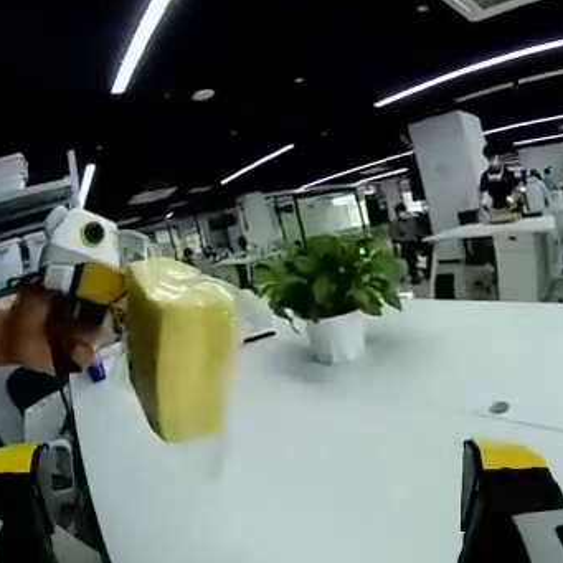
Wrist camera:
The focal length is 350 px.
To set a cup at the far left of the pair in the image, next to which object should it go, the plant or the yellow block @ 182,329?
the yellow block
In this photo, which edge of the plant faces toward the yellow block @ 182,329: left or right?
left
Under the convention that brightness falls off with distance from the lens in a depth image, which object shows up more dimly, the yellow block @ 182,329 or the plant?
the plant
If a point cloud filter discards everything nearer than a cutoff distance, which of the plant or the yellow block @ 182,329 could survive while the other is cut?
the plant
